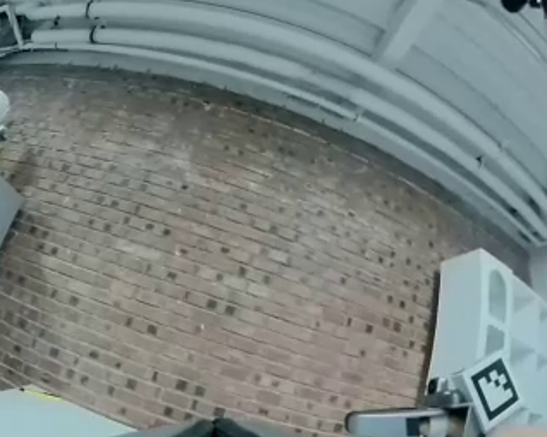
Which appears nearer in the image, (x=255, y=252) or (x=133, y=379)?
(x=133, y=379)

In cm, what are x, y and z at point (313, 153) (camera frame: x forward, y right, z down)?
(152.4, 22.6, -36.1)

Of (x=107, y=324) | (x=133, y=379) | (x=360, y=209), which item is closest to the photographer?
(x=133, y=379)

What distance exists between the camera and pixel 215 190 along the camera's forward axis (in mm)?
1243

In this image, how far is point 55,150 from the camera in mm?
1120

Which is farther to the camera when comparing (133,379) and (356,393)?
(356,393)

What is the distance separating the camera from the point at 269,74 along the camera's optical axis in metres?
1.448

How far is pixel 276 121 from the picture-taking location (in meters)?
1.560

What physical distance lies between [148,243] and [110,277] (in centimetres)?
22.2

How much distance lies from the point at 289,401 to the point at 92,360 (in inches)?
33.65

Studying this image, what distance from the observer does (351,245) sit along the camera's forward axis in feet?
4.361

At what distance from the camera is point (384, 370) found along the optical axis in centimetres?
109.6

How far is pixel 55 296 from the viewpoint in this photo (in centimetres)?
81.7

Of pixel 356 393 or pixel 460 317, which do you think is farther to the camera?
pixel 460 317

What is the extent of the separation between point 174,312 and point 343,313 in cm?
76.3

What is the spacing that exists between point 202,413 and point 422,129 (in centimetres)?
187.2

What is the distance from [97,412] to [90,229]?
31.47 inches

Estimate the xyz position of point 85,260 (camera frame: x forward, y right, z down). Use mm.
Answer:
(924, -798, 140)

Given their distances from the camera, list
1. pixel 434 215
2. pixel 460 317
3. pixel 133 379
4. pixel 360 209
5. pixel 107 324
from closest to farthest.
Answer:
pixel 133 379
pixel 107 324
pixel 460 317
pixel 360 209
pixel 434 215

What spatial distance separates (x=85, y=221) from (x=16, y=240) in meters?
0.369

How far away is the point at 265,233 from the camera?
47.85 inches

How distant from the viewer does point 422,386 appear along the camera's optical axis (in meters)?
1.124

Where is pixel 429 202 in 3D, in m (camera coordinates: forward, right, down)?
(1.674, 1.003, -0.145)
